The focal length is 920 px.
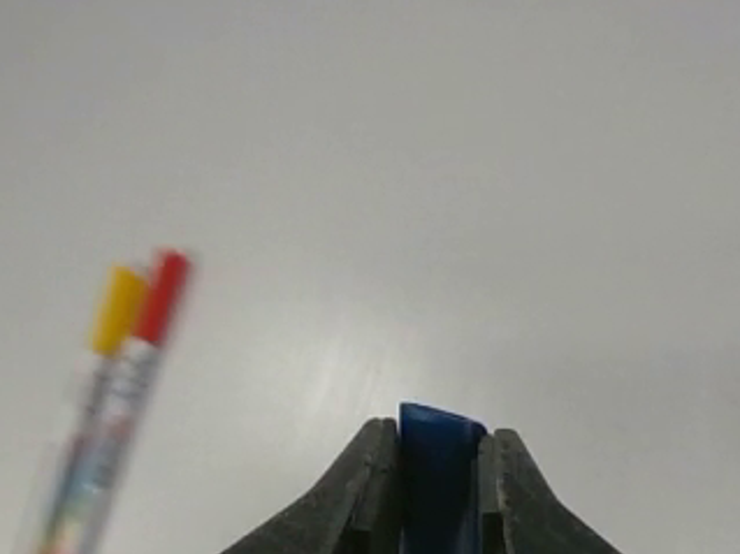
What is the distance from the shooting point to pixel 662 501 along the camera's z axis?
0.931 ft

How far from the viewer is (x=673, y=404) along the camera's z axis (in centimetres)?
29.6

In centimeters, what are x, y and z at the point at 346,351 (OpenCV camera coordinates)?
(-0.8, 3.0, 36.2)

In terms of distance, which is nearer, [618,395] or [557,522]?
[557,522]

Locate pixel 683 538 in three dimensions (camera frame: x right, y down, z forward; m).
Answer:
(0.099, 0.083, 0.276)

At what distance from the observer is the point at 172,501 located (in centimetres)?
36.6

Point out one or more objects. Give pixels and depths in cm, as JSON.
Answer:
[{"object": "blue cap", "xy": [437, 550], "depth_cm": 14.3}, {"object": "red-capped pen", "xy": [124, 406], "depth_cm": 39.7}, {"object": "yellow-capped pen", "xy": [82, 423], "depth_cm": 40.2}]

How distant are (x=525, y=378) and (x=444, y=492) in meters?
0.188

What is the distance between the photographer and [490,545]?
0.306ft

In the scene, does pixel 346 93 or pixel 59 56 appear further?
pixel 59 56

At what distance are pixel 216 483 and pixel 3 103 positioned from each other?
27.9cm

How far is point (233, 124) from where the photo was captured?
445 millimetres

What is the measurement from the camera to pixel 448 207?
371 mm

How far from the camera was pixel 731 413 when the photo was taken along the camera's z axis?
286 millimetres

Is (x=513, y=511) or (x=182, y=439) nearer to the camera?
(x=513, y=511)

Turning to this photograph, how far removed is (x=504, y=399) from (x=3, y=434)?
23.3 cm

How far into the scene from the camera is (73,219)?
46.4cm

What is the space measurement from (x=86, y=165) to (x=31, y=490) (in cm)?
16.4
